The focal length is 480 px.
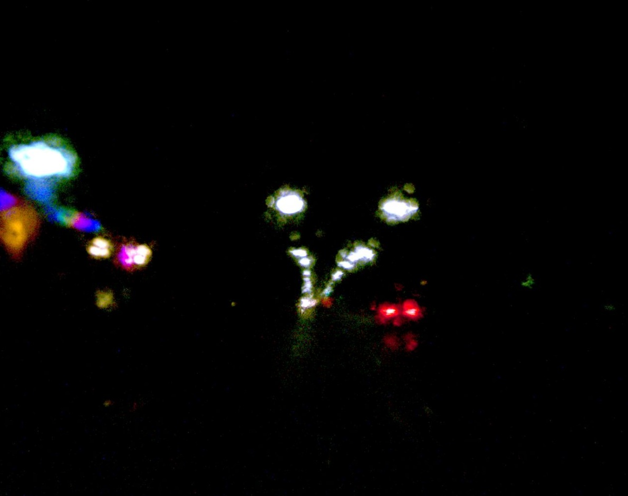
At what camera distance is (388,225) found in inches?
2572

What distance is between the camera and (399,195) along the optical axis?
111 ft

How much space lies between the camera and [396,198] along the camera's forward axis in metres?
34.1

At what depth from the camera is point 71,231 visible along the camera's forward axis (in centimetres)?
2007

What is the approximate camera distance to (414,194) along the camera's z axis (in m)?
33.8

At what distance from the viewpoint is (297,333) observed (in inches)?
939

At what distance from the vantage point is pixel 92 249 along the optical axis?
59.6 feet
